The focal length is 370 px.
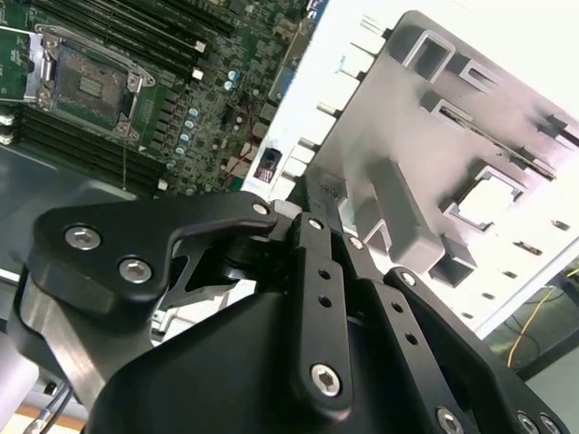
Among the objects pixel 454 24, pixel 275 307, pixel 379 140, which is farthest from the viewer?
pixel 379 140

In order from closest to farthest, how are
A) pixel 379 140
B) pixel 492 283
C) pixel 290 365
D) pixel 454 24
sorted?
pixel 290 365, pixel 454 24, pixel 379 140, pixel 492 283

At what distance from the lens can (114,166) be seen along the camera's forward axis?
366 mm

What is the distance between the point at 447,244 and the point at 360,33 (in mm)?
235

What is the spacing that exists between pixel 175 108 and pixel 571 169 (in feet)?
1.30

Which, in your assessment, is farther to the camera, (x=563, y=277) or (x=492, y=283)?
(x=563, y=277)

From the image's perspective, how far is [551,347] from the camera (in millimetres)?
1711

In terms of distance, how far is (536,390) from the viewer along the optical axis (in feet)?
5.74

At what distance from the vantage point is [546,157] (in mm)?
360

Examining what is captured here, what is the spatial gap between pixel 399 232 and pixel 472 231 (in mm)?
181

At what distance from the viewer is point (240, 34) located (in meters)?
0.30

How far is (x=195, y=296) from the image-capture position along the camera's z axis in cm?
10.9

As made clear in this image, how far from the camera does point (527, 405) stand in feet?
0.28

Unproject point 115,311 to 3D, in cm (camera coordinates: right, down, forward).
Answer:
(-3.2, 1.7, 6.8)

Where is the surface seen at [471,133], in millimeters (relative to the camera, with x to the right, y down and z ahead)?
(174, -80, 352)

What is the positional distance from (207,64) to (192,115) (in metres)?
0.05

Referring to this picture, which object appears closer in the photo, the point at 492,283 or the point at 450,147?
the point at 450,147

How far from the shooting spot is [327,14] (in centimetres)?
15.9

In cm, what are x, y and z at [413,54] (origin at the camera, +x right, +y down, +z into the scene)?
(9.5, -12.4, 28.2)

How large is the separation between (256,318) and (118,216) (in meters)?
0.04

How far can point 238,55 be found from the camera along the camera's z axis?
1.016 feet

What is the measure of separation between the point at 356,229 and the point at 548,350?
1856 millimetres
